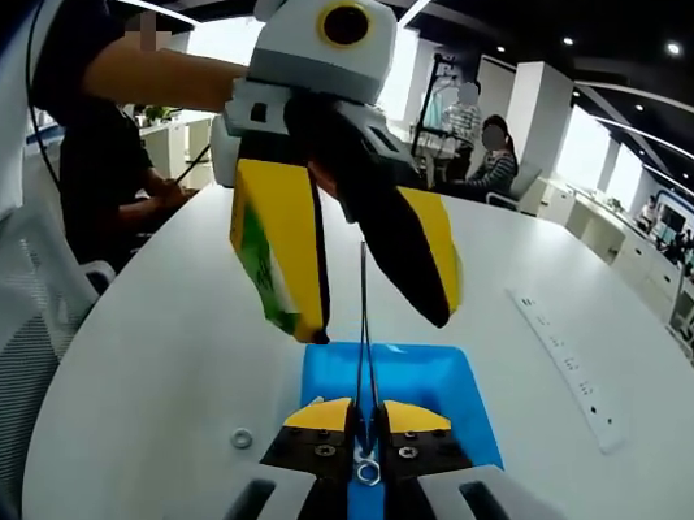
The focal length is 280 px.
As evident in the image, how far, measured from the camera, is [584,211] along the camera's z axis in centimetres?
203.9

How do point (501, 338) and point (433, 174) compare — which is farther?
point (433, 174)

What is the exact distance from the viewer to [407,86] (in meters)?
3.543

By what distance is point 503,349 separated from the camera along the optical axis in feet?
0.869

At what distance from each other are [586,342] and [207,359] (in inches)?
19.27

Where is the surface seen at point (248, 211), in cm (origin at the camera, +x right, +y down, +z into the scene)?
(-2.8, -1.4, 7.5)

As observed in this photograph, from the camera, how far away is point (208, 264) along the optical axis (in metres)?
0.330

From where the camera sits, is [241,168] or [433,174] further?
[433,174]

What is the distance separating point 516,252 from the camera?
0.499 m

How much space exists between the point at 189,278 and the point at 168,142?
3068 millimetres

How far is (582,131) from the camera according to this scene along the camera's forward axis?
3174mm

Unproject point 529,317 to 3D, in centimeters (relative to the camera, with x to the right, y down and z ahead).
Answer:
(25.5, 7.8, 31.8)

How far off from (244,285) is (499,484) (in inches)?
12.09

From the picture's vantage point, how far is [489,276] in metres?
0.400

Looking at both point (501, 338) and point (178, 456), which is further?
point (501, 338)

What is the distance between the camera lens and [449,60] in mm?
1413

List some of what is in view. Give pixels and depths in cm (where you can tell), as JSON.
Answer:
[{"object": "thin metal tweezers", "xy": [364, 337]}, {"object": "container", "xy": [420, 376], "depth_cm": 20.4}]

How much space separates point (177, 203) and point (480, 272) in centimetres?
83.9
